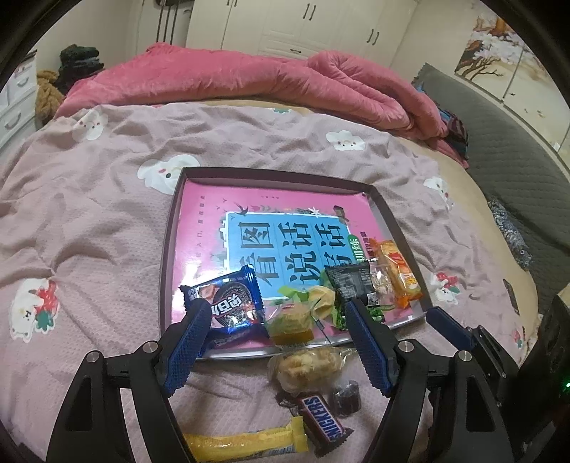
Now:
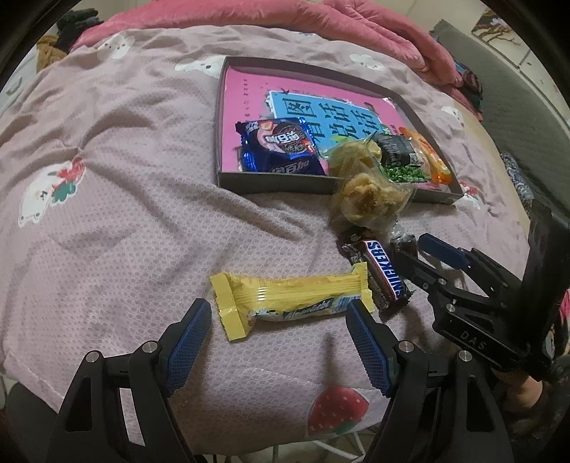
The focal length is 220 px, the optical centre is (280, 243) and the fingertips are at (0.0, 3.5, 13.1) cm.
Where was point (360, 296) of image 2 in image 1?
[293, 444]
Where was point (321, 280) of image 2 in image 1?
[252, 439]
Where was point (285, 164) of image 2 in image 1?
[225, 337]
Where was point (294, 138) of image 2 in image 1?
[236, 304]
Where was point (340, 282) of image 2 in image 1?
[271, 440]
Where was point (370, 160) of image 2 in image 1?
[310, 331]
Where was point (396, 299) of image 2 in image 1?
[330, 442]
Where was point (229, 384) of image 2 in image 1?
out of view
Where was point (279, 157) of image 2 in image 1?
[218, 332]
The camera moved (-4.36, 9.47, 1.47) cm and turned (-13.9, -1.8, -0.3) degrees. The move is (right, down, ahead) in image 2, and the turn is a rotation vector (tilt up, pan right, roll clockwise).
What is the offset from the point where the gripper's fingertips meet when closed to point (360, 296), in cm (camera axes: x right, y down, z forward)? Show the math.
In image 1: (293, 444)
Lens distortion: too large to triangulate
Estimated depth ≈ 14.7 cm
Right of the camera ≈ 5.7 cm
Down from the camera ≈ 3.7 cm
Offset = (right, down, depth) − fingertips = (5.7, 3.7, 14.7) − (0.0, 3.5, 13.1) = (5.7, 0.2, 1.6) cm
Is that point where the fingertips would close? no
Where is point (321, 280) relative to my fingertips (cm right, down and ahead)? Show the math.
In image 1: (252, 439)
Lens distortion: too large to triangulate
Estimated depth ≈ 13.5 cm
Right of the camera = (x − centre x) × depth / focal length = (321 − 280) × 13.5 / 220 = 2.5 cm
Down from the camera = (y − centre y) × depth / focal length = (280 − 243) × 13.5 / 220 = 2.3 cm
Offset = (right, down, depth) − fingertips = (2.5, 2.3, 13.5) − (0.0, 3.5, 13.1) = (2.5, -1.2, 0.4) cm
Is that point where the fingertips would close? maybe
